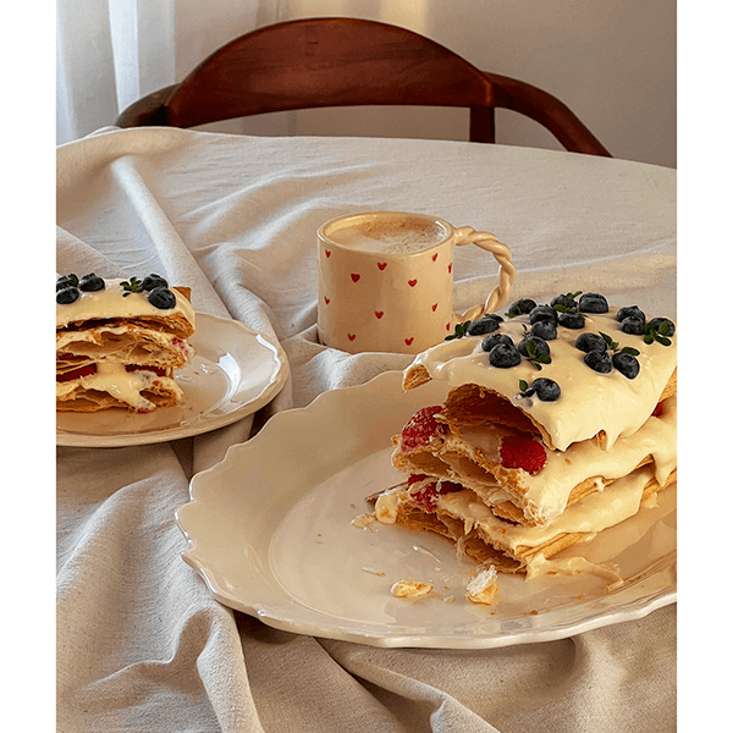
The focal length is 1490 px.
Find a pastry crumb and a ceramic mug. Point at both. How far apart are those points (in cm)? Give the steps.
Pastry crumb: pixel (411, 589), depth ≈ 67.7 cm
Ceramic mug: pixel (396, 280), depth ≈ 89.3 cm
Gap across the image ≈ 15.3 cm
Depth gap = 89.3 - 67.7 = 21.6 cm
Total distance = √(gap across the image² + depth gap²) = √(15.3² + 21.6²) = 26.5 cm
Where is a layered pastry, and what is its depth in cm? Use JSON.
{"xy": [538, 430], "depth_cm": 70.0}
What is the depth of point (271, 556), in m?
0.710
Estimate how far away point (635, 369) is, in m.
0.727
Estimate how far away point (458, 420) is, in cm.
73.1
